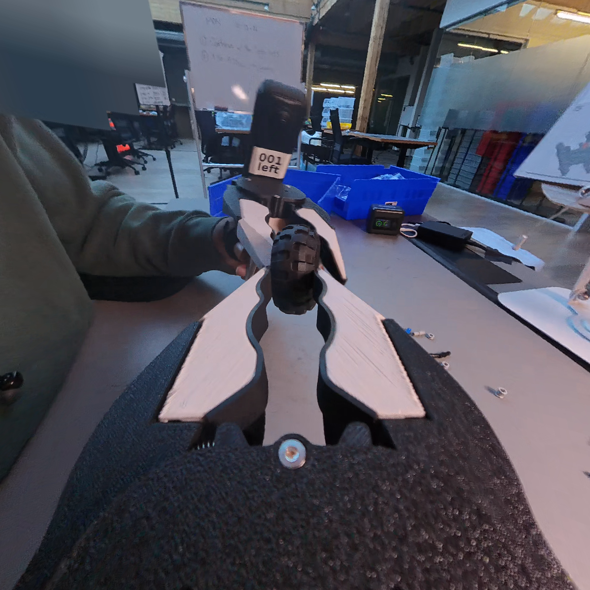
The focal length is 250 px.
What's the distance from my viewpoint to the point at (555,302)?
389 millimeters
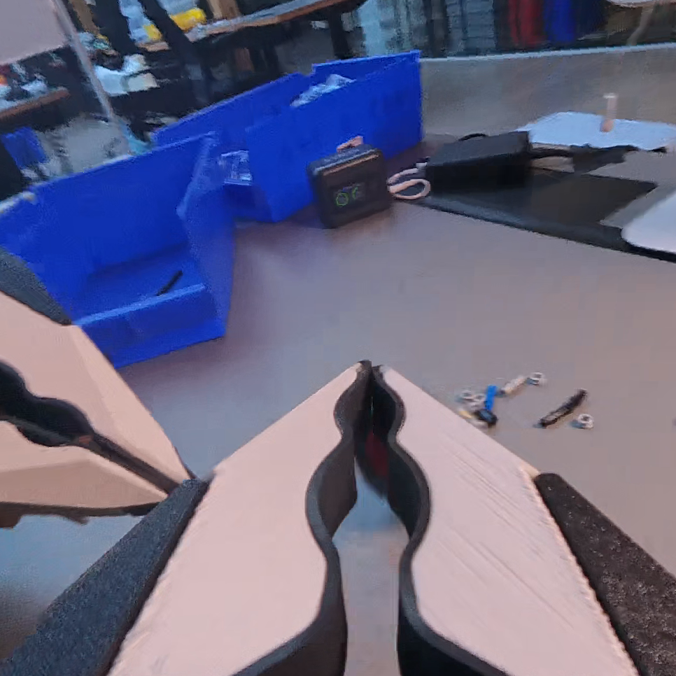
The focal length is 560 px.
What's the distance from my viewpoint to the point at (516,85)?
4032 millimeters
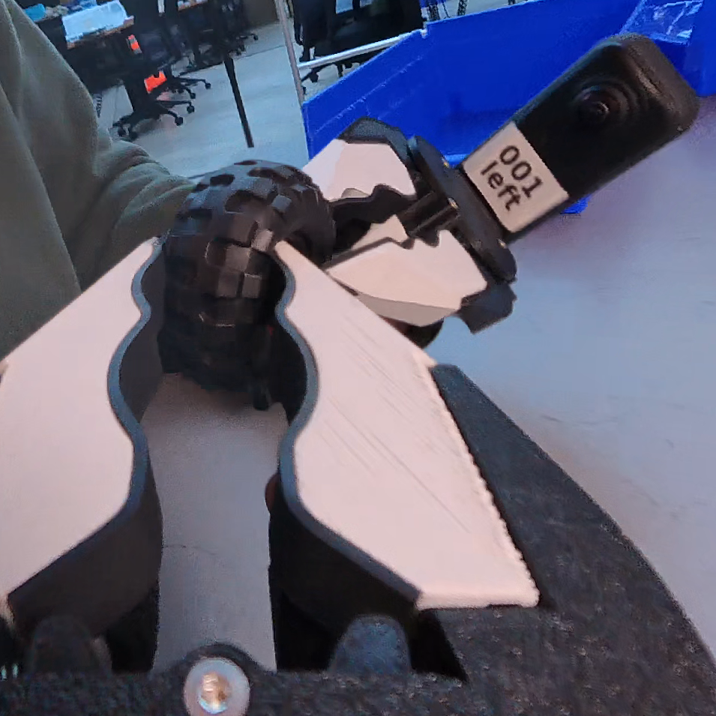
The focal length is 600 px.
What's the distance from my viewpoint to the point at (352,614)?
74 millimeters
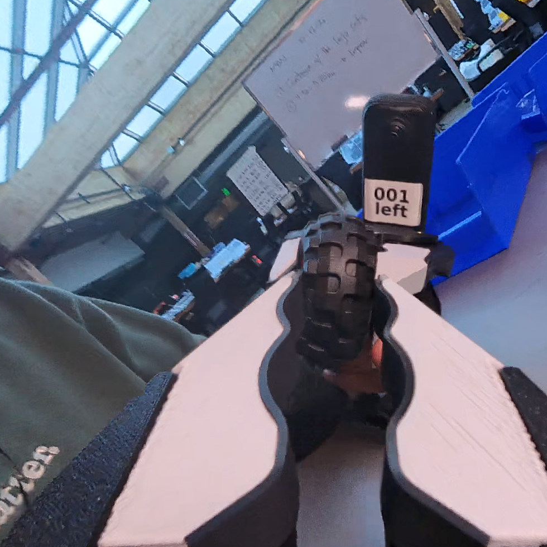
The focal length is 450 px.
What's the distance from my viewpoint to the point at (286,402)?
444 millimeters
